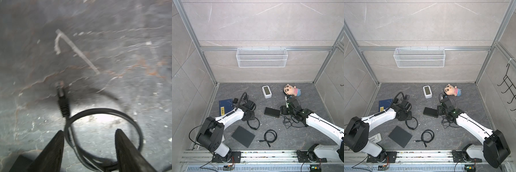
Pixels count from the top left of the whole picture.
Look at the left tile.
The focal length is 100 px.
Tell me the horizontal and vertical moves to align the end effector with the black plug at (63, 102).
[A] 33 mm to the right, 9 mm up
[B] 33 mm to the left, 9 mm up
B
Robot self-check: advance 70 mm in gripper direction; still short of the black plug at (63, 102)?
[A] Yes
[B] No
B
